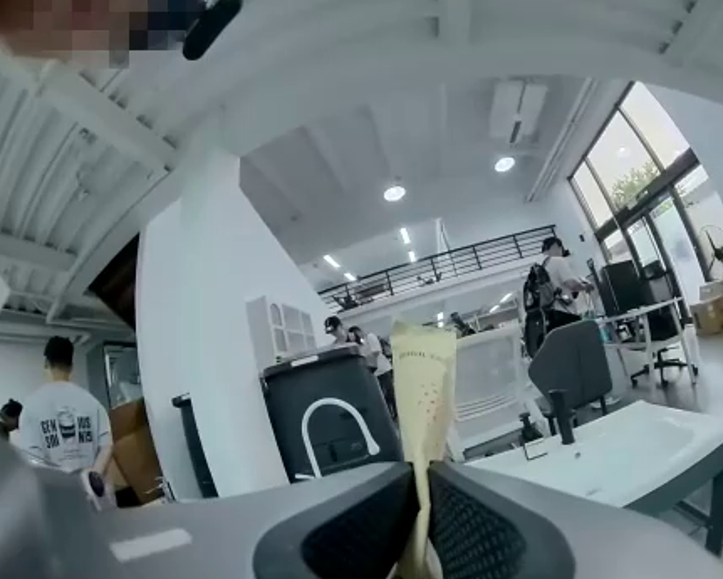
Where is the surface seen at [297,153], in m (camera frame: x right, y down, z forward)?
(-1.429, -2.912, 5.367)

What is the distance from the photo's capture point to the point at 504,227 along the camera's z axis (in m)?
6.082

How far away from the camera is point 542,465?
0.457 meters

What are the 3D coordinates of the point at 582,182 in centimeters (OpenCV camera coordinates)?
(483.3, -275.7, 432.5)

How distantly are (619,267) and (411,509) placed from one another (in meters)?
2.667

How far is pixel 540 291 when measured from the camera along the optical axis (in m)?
1.750

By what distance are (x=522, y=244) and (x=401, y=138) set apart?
4011 mm

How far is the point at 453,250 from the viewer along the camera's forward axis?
6.414 metres

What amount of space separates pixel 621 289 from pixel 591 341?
133.7 cm

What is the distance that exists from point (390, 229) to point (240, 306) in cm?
577.8

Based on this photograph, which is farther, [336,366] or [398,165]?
[398,165]

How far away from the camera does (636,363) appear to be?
1.642 metres

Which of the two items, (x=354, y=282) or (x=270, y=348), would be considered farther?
(x=354, y=282)

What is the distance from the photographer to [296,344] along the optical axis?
295.8 centimetres

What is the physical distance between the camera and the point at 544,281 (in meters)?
1.767

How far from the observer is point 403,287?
6865mm

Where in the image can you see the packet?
(418, 417)

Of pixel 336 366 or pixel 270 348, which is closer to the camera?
pixel 336 366
